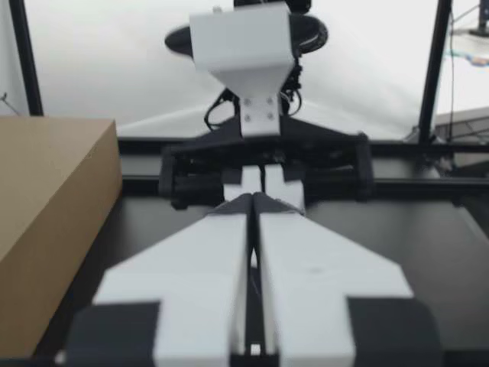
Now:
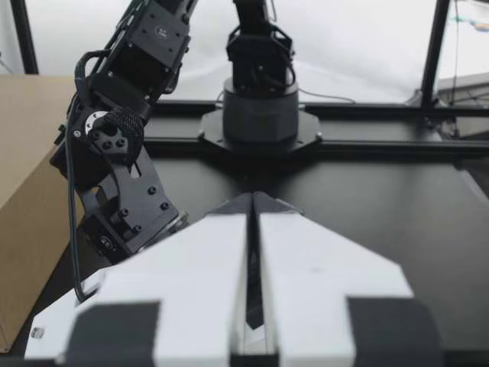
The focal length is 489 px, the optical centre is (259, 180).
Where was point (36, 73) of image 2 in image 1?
[41, 114]
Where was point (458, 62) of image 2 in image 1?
[455, 97]
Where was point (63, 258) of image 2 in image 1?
[65, 300]
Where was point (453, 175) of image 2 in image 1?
[451, 212]
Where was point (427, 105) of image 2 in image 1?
[425, 142]
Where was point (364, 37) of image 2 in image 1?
[361, 76]
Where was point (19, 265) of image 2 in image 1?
[21, 310]
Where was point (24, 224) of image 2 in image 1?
[27, 268]
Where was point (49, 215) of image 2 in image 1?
[51, 258]
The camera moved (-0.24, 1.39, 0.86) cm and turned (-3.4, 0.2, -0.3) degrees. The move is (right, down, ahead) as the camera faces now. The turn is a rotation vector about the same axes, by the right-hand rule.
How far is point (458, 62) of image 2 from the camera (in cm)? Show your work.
Match in image 1: (455, 97)
Lens distortion: small
Without the rotation = (455, 97) rotated by (3.4, -0.2, 0.3) degrees = (456, 68)
Shift in y = 68 - 62 = 6 px, too small to triangulate
Depth ~ 115.0 cm
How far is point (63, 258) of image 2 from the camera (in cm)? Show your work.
Match in image 1: (65, 300)
Lens distortion: small
Without the rotation = (65, 300) rotated by (3.4, -0.2, 0.3) degrees = (65, 269)
Shift in y = 269 - 258 = 11 px
Pixels from centre = 269 - 180 = 89 px
Depth = (focal length * move down - pixels from centre * move ahead) / shift = (489 * 1.39 - 89 * 0.86) / 11 = (679.71 - 76.54) / 11 = 603.17 / 11 = 54.8 cm
